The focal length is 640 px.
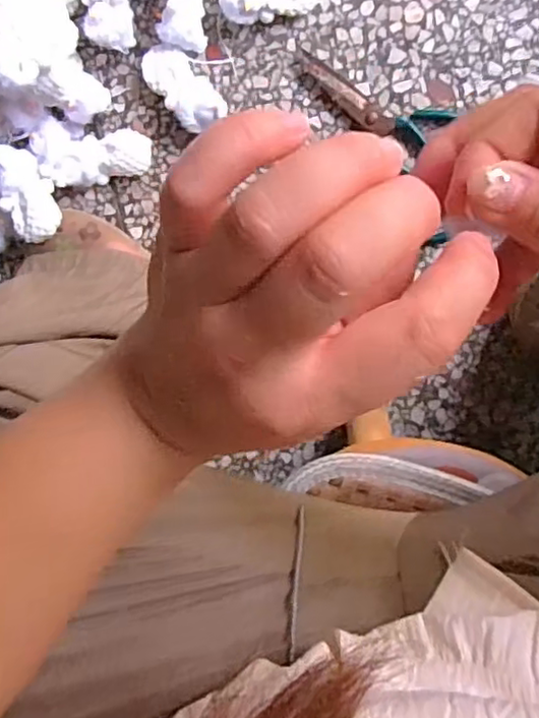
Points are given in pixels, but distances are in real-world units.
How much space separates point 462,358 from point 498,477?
16.2 cm

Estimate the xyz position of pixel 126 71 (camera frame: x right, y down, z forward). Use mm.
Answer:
(-133, -267, 554)

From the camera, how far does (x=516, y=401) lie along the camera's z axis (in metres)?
0.620

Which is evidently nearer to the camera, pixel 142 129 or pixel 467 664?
pixel 467 664

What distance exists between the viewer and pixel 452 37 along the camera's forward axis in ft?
1.724

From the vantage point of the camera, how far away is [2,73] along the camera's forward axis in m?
0.456

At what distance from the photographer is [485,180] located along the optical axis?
6.86 inches

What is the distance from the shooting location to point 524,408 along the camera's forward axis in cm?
62.1

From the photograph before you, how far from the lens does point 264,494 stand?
39.2cm

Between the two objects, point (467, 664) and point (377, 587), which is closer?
point (467, 664)

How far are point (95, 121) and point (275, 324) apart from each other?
19.33 inches

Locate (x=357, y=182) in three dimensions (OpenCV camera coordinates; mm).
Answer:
(20, -40, 138)

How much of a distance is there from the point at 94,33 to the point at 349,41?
224mm

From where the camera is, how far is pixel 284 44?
0.534 meters

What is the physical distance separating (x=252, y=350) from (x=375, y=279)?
3.8cm

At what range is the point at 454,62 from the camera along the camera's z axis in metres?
0.532

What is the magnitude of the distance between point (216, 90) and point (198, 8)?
0.071 meters

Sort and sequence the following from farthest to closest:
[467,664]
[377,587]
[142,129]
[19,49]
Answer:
[142,129]
[19,49]
[377,587]
[467,664]

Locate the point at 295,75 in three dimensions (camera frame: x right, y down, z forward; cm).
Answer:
(2.3, -25.6, 54.2)

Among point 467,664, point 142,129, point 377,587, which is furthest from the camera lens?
point 142,129

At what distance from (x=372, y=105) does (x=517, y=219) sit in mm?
411

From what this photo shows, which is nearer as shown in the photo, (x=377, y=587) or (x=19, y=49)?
(x=377, y=587)

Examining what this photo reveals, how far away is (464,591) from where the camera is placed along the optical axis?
0.999ft
